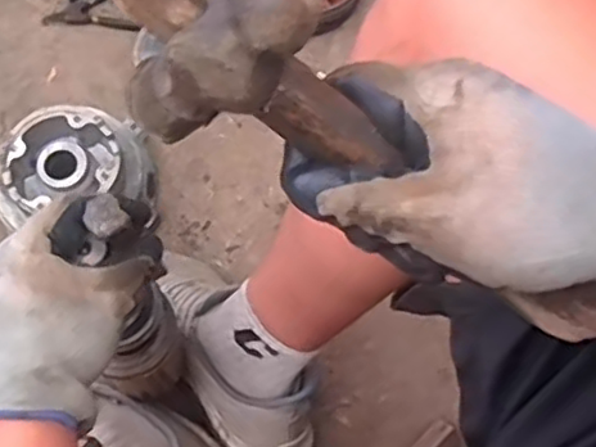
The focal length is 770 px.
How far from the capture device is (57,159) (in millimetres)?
845

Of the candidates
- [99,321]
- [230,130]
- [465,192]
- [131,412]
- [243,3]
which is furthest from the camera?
[230,130]

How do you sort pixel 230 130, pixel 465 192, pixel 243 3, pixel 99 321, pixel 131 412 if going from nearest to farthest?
pixel 243 3
pixel 465 192
pixel 99 321
pixel 131 412
pixel 230 130

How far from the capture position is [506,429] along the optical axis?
1.482 feet

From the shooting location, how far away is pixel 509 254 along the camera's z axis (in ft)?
0.953

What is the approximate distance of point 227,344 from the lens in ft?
2.381

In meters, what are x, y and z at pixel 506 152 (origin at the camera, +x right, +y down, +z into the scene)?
(0.075, -0.026, 0.287)

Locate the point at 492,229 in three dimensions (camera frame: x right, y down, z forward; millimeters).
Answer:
(70, 2, 287)

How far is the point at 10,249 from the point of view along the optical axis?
0.434m

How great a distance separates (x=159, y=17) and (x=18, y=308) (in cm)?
21.4

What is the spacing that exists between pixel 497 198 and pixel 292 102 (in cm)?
8.4

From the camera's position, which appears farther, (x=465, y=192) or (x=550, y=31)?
(x=550, y=31)

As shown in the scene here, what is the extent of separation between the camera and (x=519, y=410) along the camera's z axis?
0.452 metres

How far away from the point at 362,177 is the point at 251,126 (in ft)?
2.245

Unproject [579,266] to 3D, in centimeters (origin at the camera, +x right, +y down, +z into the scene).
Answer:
(10.4, 1.6, 29.7)

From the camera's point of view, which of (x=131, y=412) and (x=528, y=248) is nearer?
(x=528, y=248)

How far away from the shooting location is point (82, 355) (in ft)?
1.369

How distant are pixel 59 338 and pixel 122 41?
649 millimetres

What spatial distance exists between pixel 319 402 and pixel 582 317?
0.528 metres

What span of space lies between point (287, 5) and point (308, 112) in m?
0.058

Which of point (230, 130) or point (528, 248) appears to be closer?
point (528, 248)

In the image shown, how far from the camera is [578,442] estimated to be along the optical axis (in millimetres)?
438

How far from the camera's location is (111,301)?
446 millimetres
